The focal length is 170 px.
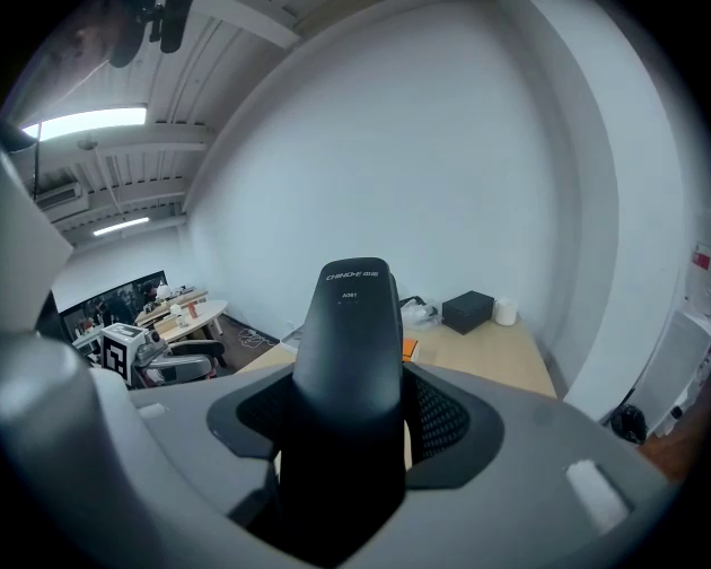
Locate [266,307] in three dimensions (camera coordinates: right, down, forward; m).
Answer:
(-1.023, 0.268, 1.833)

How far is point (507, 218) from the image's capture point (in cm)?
57.9

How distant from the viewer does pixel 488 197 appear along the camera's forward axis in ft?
1.939

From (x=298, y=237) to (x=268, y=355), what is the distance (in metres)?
0.857

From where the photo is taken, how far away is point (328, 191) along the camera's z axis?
3.143 feet

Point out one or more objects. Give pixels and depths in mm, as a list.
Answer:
- telephone [349,346]: 96 mm

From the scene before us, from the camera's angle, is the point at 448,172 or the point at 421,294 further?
the point at 421,294

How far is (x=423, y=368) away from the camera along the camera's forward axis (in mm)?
93

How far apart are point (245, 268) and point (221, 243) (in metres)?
0.625

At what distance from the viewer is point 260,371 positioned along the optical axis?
87mm

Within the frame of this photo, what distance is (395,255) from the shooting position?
89.9cm

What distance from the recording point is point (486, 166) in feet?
1.784

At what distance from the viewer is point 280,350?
69.7 centimetres

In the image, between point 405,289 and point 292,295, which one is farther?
point 292,295

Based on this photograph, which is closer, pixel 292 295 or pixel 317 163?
pixel 317 163

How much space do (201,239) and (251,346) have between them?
6.421 ft

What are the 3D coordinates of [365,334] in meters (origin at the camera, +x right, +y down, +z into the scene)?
(0.006, 0.030, 0.099)

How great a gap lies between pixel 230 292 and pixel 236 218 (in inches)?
48.75
